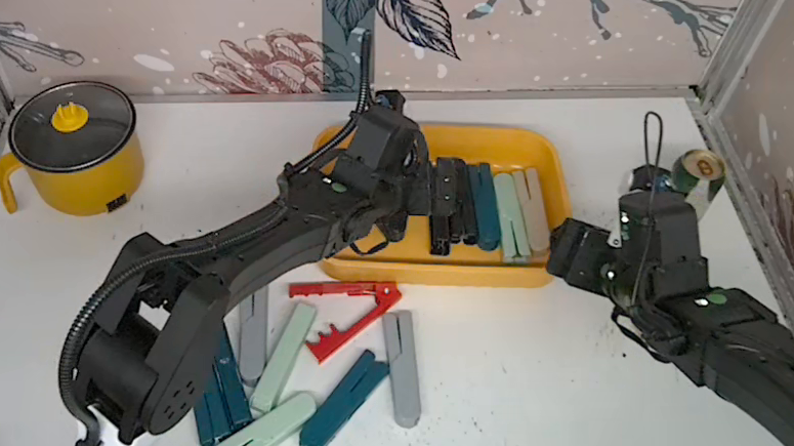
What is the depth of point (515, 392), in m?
0.903
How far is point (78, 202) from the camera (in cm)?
107.6
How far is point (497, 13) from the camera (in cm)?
116.5
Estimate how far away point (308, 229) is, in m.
0.661
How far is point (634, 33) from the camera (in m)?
1.196
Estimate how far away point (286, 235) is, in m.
0.656
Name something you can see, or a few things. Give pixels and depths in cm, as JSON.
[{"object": "dark teal angled pruning pliers", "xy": [365, 379], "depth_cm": 90.3}, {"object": "yellow electric cooking pot", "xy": [81, 154], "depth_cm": 110.0}, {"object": "red open pruning pliers", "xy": [328, 345], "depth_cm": 94.0}]
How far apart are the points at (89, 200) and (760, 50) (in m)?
1.045
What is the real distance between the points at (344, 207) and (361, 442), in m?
0.331
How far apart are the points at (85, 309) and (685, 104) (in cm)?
107.5
